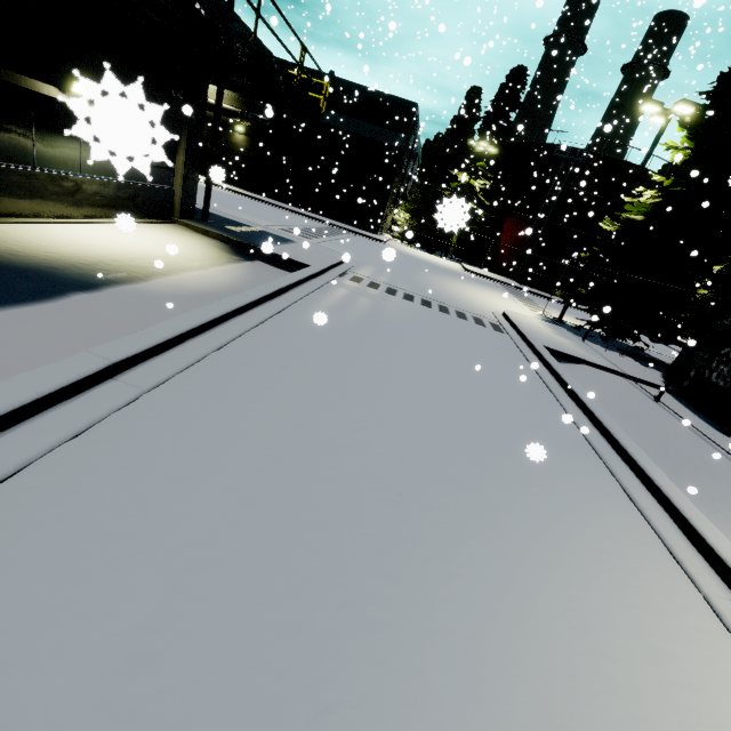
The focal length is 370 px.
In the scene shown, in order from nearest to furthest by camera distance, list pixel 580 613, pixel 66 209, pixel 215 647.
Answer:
pixel 215 647 → pixel 580 613 → pixel 66 209

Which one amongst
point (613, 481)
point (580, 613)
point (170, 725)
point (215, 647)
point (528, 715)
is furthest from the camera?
point (613, 481)

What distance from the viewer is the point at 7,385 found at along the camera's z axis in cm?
323

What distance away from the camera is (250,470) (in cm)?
361

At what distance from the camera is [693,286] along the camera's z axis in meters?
14.1

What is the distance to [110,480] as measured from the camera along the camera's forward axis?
3033mm

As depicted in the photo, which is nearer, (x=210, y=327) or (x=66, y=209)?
(x=210, y=327)

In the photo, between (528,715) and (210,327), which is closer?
(528,715)

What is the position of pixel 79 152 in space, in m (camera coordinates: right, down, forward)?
(-6.88, -5.12, 8.79)

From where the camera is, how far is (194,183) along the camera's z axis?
504 inches

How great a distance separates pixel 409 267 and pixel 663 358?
47.5 feet

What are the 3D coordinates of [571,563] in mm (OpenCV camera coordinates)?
(2132, 2049, 3779)

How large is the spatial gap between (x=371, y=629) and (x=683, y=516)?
15.7 feet

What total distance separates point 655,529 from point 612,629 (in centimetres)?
223

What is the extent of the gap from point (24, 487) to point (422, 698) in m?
3.21

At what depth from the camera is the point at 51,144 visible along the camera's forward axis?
26.7 feet

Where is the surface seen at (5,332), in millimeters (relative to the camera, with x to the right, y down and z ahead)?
(-4622, -417, 4688)

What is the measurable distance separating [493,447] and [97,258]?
816 centimetres

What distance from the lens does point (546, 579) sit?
3.50 meters

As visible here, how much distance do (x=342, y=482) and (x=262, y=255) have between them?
10.5m

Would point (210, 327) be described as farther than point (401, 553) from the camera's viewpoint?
Yes

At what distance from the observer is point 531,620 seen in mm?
3045

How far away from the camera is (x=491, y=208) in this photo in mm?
36438
